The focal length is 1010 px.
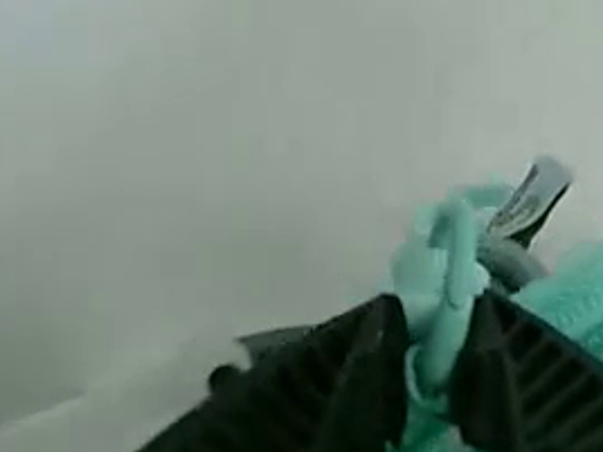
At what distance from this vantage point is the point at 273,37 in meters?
0.346

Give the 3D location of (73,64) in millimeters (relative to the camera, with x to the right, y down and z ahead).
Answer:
(-76, -55, 359)

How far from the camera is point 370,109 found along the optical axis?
33.6 cm

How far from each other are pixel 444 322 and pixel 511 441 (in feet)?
0.109

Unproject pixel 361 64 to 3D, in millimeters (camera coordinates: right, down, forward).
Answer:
(20, -54, 339)

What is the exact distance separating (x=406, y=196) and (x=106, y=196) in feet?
0.324

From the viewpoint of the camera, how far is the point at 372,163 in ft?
1.092

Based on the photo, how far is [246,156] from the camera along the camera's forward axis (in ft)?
1.122

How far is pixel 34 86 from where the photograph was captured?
360 millimetres

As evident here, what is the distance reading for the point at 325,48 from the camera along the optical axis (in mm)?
342

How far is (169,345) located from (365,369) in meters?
0.219

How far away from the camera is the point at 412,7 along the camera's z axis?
1.109ft

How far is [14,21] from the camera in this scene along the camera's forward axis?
0.366 m

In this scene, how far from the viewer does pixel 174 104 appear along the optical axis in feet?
1.147

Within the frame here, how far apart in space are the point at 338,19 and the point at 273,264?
0.280 ft

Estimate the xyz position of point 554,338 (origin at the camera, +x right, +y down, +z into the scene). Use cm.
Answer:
(3.1, 1.4, 12.4)

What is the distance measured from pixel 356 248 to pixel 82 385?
0.317 ft
